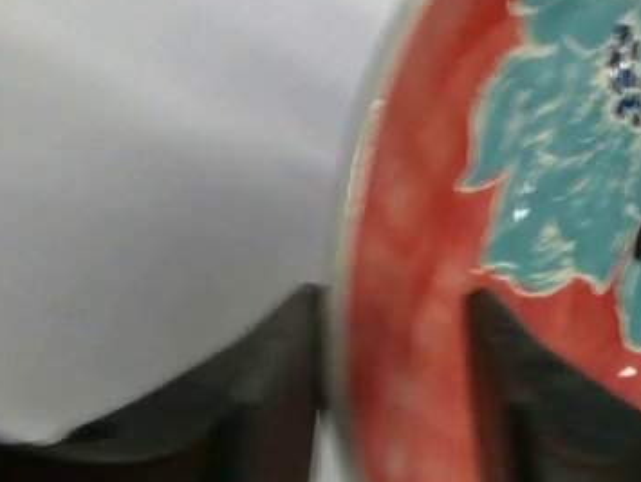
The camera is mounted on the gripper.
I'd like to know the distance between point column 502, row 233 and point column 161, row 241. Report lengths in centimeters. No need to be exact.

Close to 15 cm.

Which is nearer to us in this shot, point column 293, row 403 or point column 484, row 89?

Pretty sure it's point column 293, row 403.

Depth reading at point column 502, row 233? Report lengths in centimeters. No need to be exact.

Close to 20 cm.

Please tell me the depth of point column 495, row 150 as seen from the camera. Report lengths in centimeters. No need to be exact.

About 19 cm.

